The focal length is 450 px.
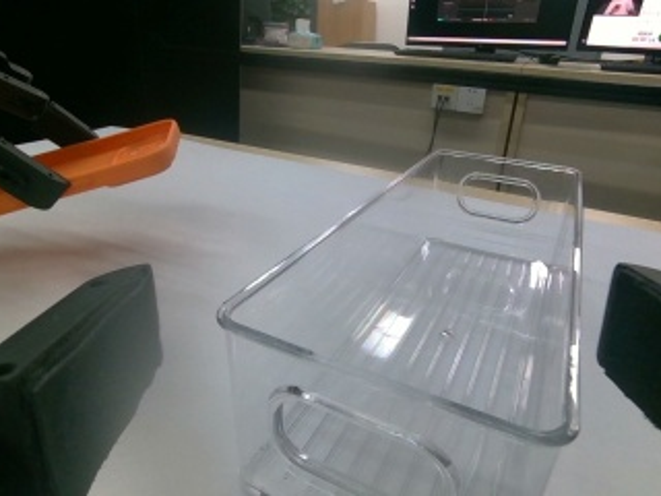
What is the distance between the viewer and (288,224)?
0.39m

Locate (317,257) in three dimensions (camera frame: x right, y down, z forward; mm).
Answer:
(-5, 4, 181)

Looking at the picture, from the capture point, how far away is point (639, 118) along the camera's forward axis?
1.27m

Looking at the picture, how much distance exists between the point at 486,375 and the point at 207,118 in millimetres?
1473

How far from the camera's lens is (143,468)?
0.563 feet

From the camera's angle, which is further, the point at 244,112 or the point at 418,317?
the point at 244,112

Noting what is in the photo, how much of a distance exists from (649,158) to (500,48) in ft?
2.27

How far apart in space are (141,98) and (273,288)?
5.467 ft

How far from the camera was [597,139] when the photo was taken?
134.5 cm

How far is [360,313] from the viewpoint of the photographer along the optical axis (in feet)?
0.82

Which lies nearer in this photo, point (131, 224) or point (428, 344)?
point (428, 344)

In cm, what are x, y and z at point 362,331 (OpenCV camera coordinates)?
(1.8, 4.7, 25.1)

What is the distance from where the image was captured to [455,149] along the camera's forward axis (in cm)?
153.8

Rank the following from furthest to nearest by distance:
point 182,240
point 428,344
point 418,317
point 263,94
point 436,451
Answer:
point 263,94 → point 182,240 → point 418,317 → point 428,344 → point 436,451

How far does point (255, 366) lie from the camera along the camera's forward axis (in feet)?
0.44

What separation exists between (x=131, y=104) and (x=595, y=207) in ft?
5.24

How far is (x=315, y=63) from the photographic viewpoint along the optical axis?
1.40 m

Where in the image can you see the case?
[67,166]
